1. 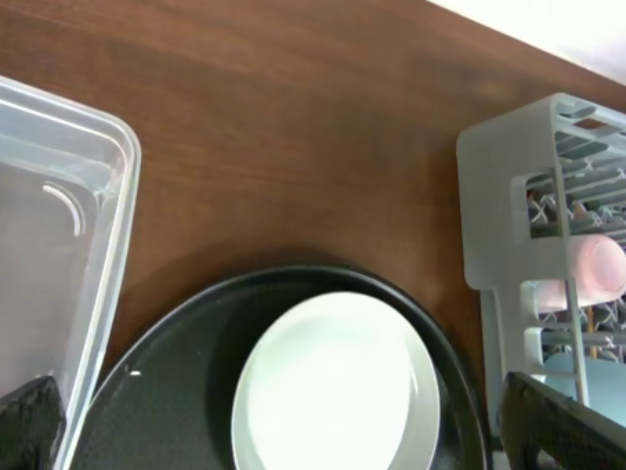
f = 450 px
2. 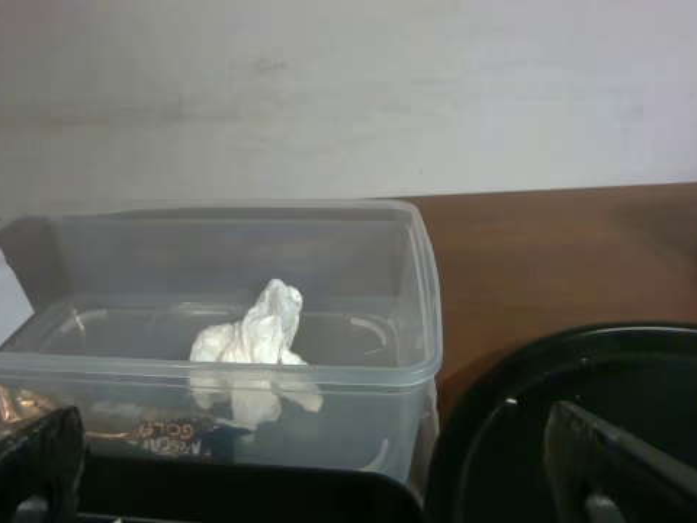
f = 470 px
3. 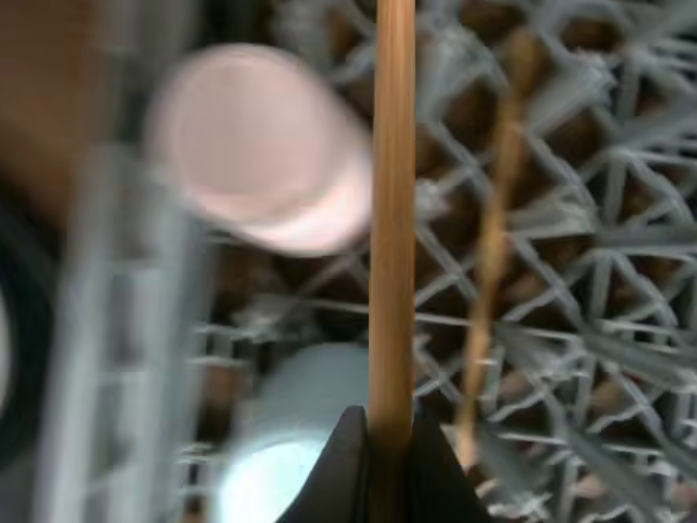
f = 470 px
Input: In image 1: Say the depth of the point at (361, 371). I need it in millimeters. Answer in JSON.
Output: {"answer_mm": 381}
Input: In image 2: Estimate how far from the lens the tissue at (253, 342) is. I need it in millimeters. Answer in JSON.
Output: {"answer_mm": 313}
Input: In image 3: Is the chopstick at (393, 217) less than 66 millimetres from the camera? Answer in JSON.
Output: {"answer": false}
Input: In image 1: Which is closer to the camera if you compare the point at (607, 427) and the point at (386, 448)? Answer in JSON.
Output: {"answer": "point at (607, 427)"}
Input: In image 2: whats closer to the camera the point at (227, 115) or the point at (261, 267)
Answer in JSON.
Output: {"answer": "point at (261, 267)"}
